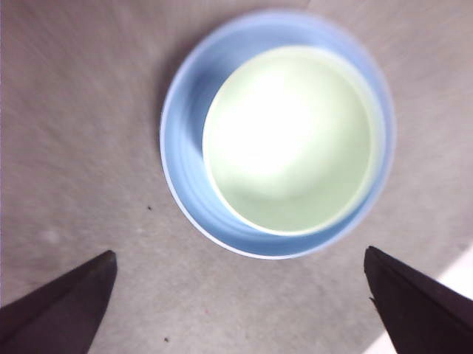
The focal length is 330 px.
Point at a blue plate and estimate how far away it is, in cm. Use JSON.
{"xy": [256, 32], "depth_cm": 27.6}
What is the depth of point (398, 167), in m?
0.331
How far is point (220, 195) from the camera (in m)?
0.245
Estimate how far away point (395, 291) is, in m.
0.100
